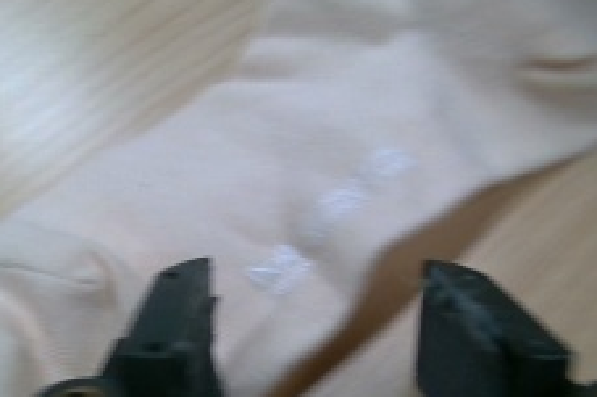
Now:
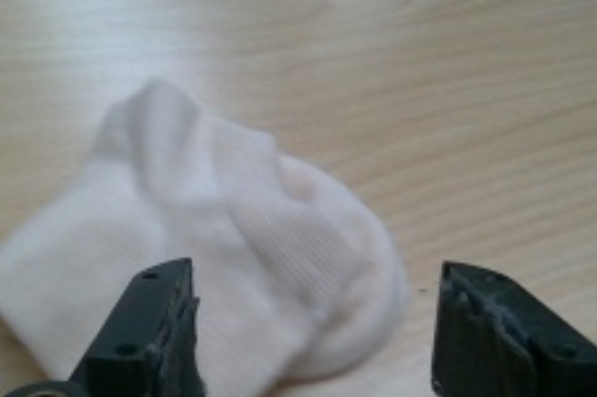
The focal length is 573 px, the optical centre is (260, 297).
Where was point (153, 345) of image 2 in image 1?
on the gripper
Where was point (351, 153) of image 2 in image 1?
out of view
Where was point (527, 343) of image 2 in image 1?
on the gripper
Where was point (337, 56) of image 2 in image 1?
out of view
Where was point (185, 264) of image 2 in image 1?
on the gripper
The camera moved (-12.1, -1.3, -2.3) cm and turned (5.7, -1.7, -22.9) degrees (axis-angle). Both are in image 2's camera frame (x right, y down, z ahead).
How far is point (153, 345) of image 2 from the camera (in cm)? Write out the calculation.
Same point in image 1: it moves with the camera, so can't triangulate
Estimated depth ≈ 7.4 cm
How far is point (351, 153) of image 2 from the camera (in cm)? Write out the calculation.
Same point in image 1: out of view, so can't triangulate
Estimated depth ≈ 19.2 cm
